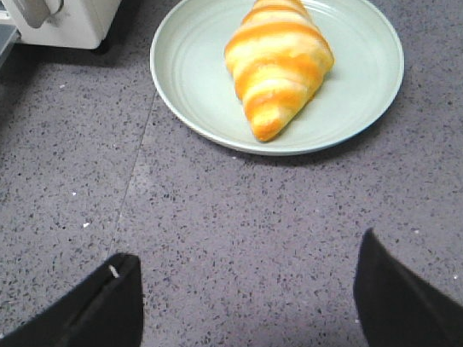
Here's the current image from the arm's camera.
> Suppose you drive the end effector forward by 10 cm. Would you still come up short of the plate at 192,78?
Yes
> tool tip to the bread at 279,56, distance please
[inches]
8.5
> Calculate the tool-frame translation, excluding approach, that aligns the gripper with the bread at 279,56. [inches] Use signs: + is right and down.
(1.0, -1.5)
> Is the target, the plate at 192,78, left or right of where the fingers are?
left
